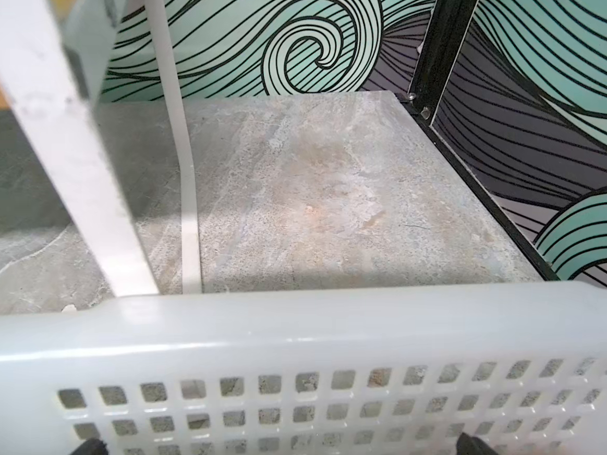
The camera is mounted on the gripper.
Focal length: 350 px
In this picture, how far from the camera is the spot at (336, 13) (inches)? It's 16.5 inches away.
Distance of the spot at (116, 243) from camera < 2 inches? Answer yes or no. No.
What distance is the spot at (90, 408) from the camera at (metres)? Approximately 0.087 metres.
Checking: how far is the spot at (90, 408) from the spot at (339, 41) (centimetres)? They're about 44.2 centimetres apart.
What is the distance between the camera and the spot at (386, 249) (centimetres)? Maybe 26.3 centimetres.
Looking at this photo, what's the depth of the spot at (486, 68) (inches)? Maybe 15.9 inches.
